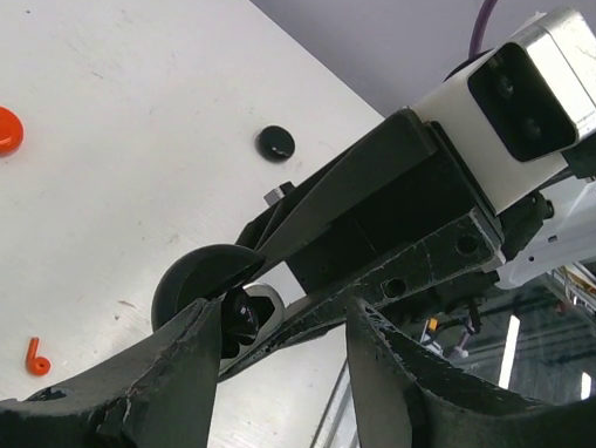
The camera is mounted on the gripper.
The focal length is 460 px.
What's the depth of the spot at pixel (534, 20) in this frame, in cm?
15.9 centimeters
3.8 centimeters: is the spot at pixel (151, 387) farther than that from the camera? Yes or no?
Yes
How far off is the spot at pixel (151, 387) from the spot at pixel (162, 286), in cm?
7.7 centimeters
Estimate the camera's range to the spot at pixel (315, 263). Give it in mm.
227 millimeters
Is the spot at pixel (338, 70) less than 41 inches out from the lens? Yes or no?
Yes
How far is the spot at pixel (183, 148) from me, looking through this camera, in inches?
20.8 inches
